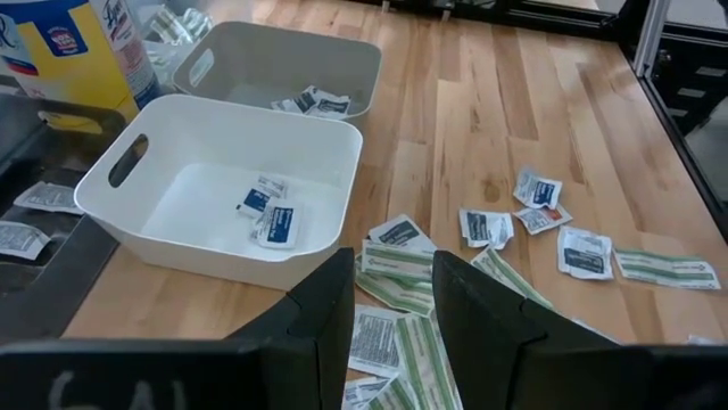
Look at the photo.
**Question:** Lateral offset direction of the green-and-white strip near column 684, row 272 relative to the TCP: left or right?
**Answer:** Right.

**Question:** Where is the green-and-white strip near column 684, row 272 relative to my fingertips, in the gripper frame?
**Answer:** Right: 29.8 cm, then down: 12.4 cm, then forward: 21.5 cm.

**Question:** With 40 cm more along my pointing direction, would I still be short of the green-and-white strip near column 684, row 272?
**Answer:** No.

